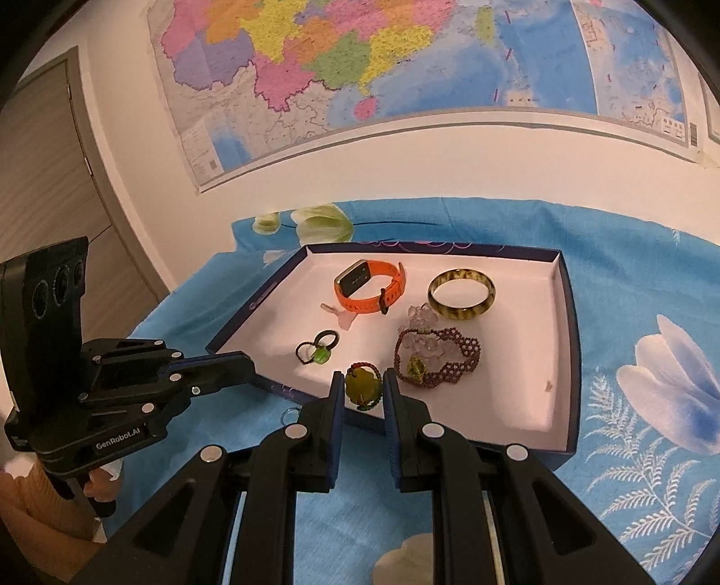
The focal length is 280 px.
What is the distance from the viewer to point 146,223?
92.2 centimetres

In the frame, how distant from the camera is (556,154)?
20.8 cm

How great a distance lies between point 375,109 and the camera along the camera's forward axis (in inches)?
10.91

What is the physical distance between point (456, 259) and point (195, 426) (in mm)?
299

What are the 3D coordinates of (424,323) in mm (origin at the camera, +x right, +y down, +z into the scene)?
(50, 10, 215)

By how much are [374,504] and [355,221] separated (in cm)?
35.3

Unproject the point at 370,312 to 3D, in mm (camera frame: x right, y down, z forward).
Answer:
(8, 1, 255)

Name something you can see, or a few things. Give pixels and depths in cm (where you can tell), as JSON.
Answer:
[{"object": "small silver metal ring", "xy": [290, 414]}, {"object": "blue floral cloth", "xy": [630, 473]}, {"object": "navy cardboard tray", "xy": [568, 360], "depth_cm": 14.4}, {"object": "red beaded band", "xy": [362, 388]}]

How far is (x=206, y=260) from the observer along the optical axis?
0.791 metres

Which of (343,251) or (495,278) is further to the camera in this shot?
(343,251)

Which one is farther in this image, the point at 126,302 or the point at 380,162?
the point at 126,302

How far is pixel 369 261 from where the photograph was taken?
28.5cm

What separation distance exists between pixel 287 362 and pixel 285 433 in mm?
166

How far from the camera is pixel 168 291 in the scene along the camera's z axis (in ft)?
3.779

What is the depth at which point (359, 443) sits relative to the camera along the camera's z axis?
16.5cm

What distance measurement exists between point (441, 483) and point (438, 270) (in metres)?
0.236

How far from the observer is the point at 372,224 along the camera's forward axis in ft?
1.226

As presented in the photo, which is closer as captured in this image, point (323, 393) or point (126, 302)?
point (323, 393)
